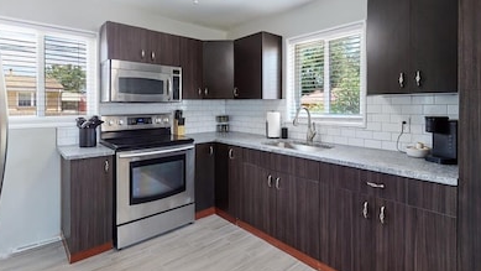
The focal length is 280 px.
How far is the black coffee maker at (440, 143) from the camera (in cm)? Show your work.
Endpoints: (441, 115), (441, 163)
Actual size ≈ 31.9 cm
Size in pixels = 163 - 115 = 48 px
Distance from the camera = focal length × actual size / size in pixels = 280 × 31.9 / 48 = 186.1 cm
